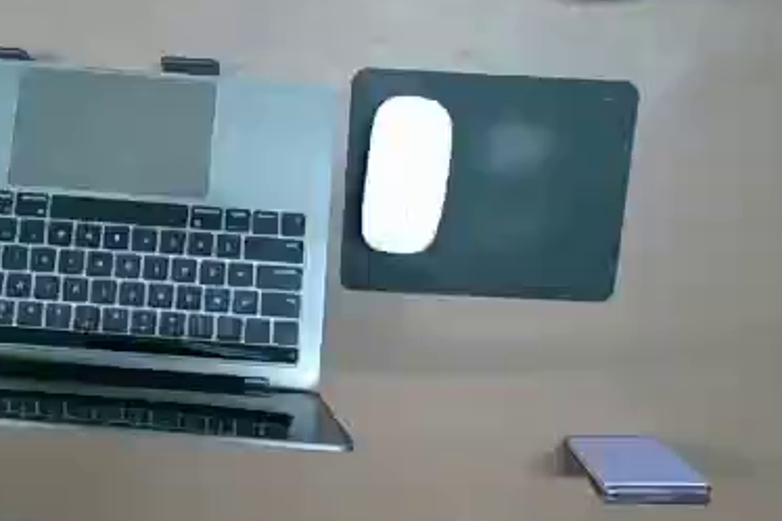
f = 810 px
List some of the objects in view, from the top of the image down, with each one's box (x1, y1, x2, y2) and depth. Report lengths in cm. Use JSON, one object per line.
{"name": "black mouse pad", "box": [341, 69, 638, 301], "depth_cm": 60.3}
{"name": "white computer mouse", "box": [362, 96, 452, 255], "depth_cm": 57.1}

